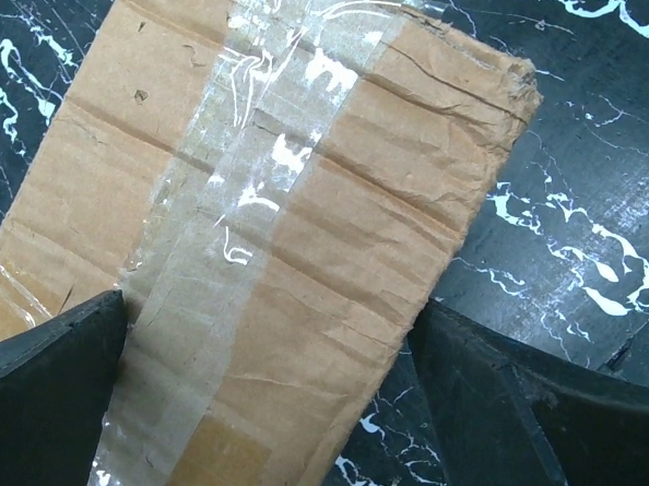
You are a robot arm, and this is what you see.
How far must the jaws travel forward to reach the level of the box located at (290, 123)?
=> approx. 2.6 centimetres
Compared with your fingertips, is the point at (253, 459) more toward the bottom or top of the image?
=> bottom
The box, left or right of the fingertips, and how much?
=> 0.7 centimetres to the right
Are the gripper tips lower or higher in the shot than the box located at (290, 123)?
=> lower
